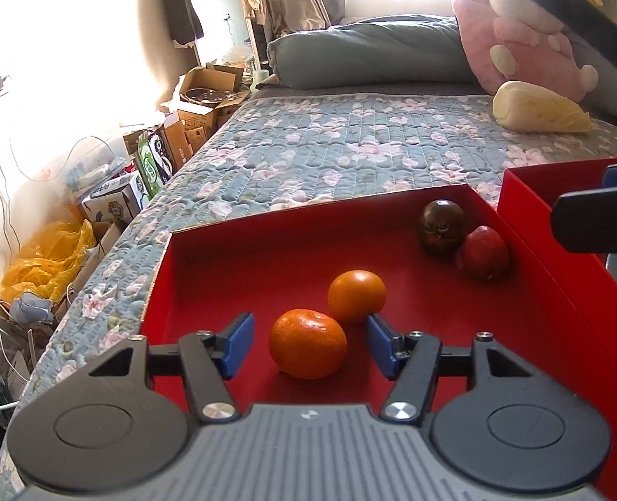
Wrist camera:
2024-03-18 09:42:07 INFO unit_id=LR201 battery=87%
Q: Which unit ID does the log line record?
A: LR201
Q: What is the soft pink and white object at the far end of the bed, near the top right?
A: A plush toy
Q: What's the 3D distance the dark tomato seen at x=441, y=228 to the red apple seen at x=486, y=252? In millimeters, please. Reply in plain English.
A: Just about 34 mm.
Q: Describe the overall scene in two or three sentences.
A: A black gripper with blue fingertips reaches over a shallow red box holding several round, fruit-like items, some orange and some darker. The box rests on a bed with a patterned cover, with a grey pillow and a pink plush toy at the far end. Cardboard boxes, cables and a yellow plastic bag are cluttered along the wall to the left.
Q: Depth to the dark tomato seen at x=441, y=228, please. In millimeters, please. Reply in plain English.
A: The depth is 187 mm.
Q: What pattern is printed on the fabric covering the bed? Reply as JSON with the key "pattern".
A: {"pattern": "floral"}
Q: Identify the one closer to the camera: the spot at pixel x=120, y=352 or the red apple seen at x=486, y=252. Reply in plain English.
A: That's the spot at pixel x=120, y=352.
